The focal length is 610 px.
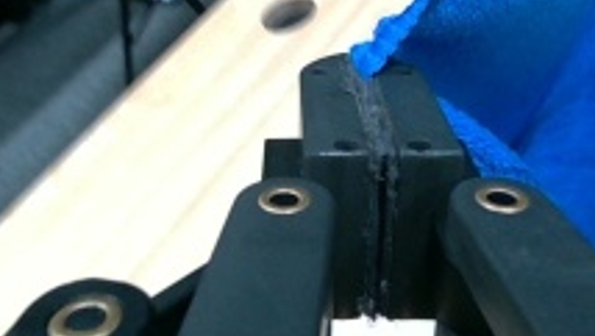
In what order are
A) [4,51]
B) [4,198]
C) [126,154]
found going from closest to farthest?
1. [126,154]
2. [4,198]
3. [4,51]

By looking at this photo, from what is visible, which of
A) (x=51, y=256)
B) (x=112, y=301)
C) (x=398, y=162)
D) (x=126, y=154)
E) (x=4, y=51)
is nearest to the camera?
(x=112, y=301)

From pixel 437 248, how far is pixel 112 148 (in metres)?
0.429

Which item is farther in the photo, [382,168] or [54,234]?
[54,234]

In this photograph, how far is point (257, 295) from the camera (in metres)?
0.063

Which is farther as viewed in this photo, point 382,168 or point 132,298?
point 382,168

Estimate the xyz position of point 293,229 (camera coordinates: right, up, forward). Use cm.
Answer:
(0.0, -0.7, 7.4)

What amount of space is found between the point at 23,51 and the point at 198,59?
5.864ft

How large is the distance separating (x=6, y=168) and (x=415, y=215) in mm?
1778

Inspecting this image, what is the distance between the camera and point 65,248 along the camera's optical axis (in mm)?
431

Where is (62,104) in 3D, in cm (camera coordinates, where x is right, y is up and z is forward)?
(-69.1, 19.1, 178.5)

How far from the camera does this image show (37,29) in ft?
7.013

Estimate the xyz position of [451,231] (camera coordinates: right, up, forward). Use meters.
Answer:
(0.020, -0.008, 0.080)

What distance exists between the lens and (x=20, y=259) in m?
0.438

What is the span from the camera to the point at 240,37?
52.5cm

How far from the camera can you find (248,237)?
0.072 metres

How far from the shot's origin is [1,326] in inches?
15.99

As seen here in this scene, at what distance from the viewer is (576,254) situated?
6.8 centimetres

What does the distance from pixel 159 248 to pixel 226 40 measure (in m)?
0.211

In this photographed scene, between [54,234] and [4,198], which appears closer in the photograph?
[54,234]

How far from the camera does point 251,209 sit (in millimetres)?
77

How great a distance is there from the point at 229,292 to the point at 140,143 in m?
0.432
